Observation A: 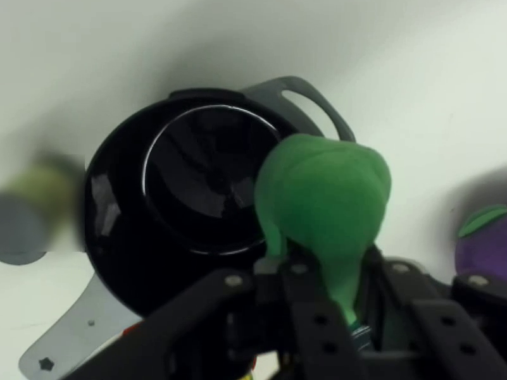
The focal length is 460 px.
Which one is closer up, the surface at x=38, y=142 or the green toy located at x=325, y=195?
the green toy located at x=325, y=195

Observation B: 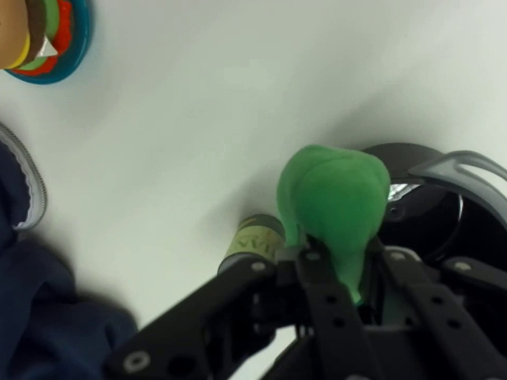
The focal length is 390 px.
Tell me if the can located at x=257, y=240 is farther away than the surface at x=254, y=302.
yes

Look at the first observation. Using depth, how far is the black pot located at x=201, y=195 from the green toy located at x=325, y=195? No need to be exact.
about 0.15 m

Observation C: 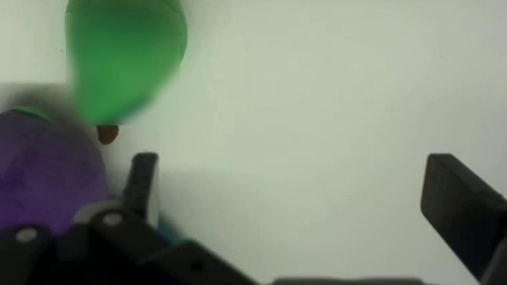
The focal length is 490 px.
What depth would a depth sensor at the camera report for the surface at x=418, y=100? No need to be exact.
about 0.31 m

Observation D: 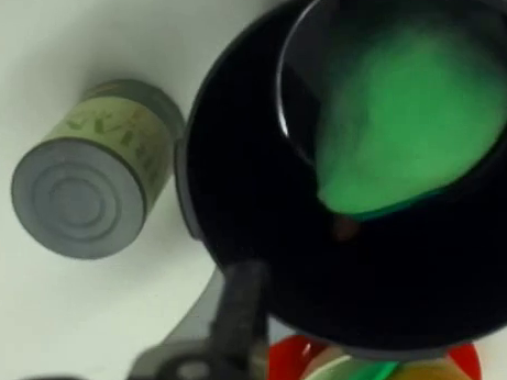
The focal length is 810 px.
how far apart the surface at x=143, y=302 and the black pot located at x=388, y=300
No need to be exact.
about 0.13 m

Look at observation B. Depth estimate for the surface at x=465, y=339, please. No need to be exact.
about 0.08 m

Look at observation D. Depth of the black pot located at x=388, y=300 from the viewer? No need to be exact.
about 0.26 m

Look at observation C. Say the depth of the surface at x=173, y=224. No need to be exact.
about 0.34 m

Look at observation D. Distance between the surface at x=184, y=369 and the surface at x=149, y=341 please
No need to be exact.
about 0.25 m

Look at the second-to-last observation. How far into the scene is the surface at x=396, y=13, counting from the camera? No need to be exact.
about 0.28 m

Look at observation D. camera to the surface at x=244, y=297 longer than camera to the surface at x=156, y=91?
no

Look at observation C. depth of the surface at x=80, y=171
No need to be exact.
about 0.27 m

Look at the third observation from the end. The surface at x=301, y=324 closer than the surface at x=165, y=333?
no

